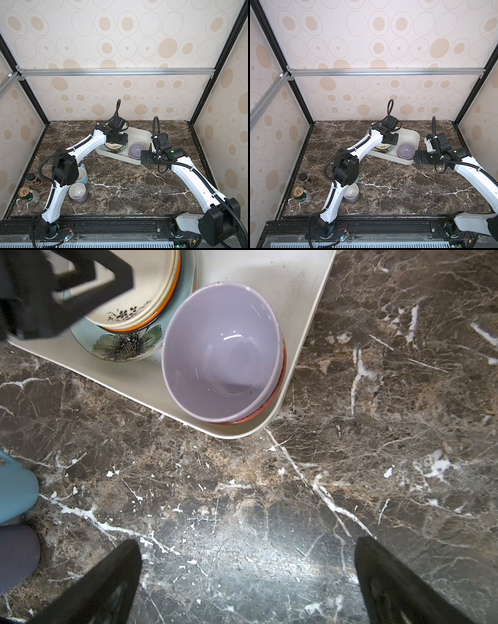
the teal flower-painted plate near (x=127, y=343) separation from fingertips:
30.2 centimetres
